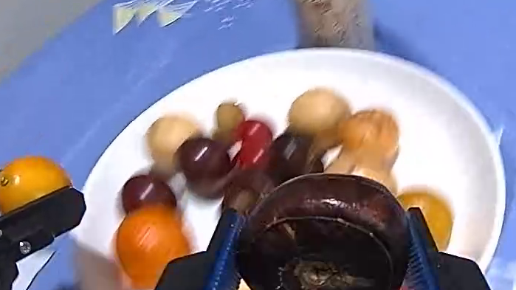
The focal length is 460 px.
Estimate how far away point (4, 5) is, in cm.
110.1
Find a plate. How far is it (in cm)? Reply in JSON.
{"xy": [450, 153], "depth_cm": 26.9}
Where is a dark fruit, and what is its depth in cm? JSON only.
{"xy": [204, 159], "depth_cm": 26.6}
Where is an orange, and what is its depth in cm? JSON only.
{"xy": [27, 179], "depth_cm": 16.1}
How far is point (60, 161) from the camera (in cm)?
34.7
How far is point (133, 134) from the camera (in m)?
0.309
